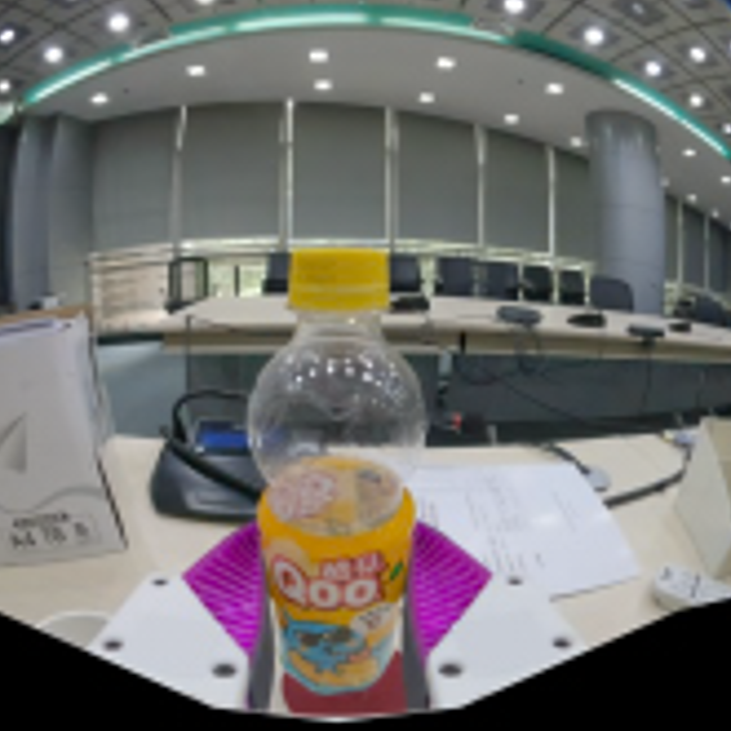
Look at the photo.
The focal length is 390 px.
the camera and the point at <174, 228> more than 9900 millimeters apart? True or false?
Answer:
False
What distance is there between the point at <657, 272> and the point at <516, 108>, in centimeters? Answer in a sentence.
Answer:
A string stretched from the point at <657, 272> to the point at <516, 108> would measure 261.5 centimeters.
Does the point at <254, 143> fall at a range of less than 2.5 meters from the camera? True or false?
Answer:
False
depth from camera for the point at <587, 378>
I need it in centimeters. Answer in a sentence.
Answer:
Looking through the camera, the point at <587, 378> is about 167.1 centimeters away.
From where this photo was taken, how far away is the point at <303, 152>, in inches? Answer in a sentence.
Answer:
The camera is separated from the point at <303, 152> by 171.2 inches.
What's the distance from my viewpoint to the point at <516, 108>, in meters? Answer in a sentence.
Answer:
The camera is separated from the point at <516, 108> by 3.795 meters.
